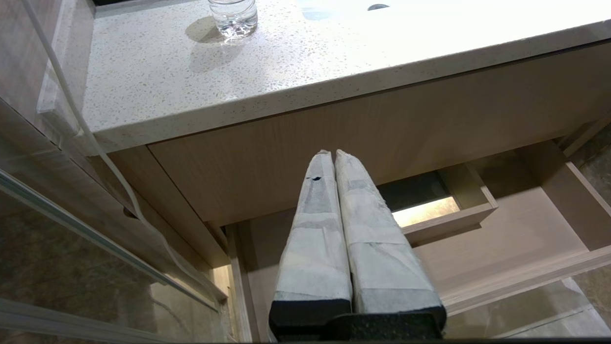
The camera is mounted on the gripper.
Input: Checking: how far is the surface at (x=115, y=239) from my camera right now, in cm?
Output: 51.1 cm, roughly.
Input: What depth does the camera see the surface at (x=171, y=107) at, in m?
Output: The camera is 0.397 m from the surface at (x=171, y=107).
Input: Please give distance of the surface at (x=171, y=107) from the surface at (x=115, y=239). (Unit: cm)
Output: I'd say 26.1 cm.
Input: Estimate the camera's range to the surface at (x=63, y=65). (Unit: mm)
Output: It's about 387 mm away.
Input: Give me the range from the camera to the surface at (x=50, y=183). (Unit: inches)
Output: 14.9 in from the camera.
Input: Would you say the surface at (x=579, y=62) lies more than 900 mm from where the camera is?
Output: No
